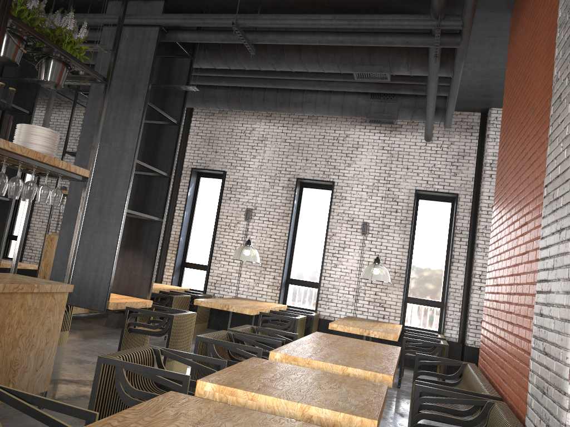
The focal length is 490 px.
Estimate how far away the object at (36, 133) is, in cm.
413.8
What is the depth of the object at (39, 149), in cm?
412.1
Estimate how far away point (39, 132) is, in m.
4.12
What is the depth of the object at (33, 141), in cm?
413.0
